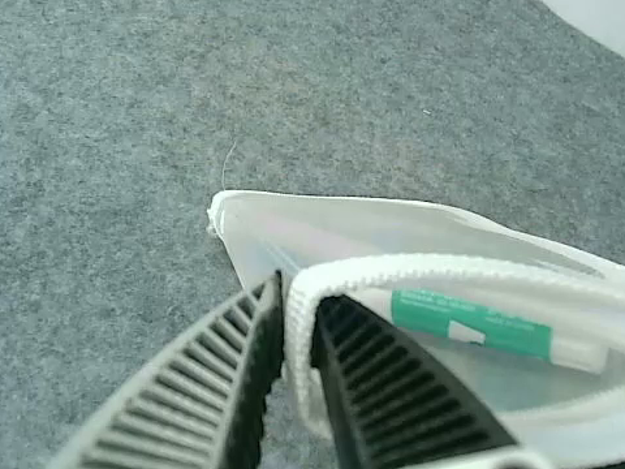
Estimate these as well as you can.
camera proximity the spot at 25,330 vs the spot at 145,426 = spot at 145,426
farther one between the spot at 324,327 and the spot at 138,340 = spot at 138,340
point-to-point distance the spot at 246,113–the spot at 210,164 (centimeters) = 4
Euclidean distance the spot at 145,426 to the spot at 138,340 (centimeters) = 19
